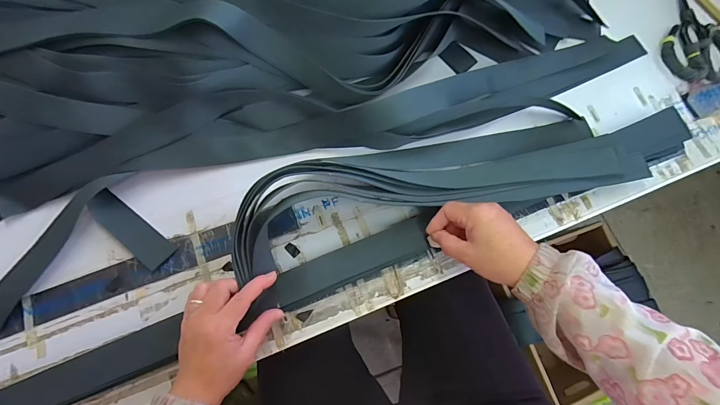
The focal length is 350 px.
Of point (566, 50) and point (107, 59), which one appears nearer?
point (107, 59)

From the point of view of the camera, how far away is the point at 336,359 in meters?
0.450

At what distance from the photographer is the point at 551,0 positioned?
53.1 centimetres

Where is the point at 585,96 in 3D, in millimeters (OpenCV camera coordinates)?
(331, -155, 515)

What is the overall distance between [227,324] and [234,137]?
260 mm

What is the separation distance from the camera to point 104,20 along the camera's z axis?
422 millimetres

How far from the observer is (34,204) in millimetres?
448

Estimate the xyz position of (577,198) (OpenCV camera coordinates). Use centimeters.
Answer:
(29.5, -0.6, 47.7)

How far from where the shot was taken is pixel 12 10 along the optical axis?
0.424 m

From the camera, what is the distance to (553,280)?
31.4 centimetres

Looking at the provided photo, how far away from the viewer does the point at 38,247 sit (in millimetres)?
425

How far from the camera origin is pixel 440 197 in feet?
1.465

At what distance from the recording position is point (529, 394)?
0.447 m

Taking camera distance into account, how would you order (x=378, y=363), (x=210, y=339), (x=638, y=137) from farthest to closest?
(x=378, y=363) → (x=638, y=137) → (x=210, y=339)

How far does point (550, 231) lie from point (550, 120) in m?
0.165

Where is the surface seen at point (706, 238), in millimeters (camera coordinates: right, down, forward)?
(1219, 126, 1234)

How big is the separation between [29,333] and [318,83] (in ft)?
1.512

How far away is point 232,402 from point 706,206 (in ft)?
5.339

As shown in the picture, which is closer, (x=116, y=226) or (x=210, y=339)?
(x=210, y=339)

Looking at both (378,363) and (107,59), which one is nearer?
(107,59)

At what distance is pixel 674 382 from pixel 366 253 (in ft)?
0.983

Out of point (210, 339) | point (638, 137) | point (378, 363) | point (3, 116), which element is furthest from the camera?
point (378, 363)

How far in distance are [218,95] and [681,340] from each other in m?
0.547
